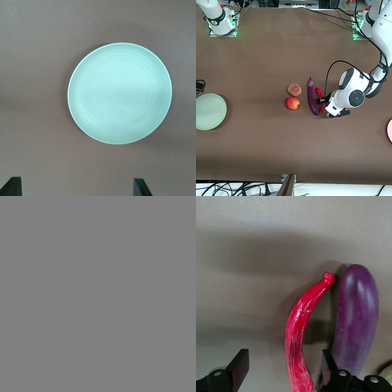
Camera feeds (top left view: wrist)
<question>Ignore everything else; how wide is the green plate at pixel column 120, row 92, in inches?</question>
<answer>Something like 8.9 in.</answer>
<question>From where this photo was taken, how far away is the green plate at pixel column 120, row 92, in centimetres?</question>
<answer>Roughly 42.5 cm.</answer>
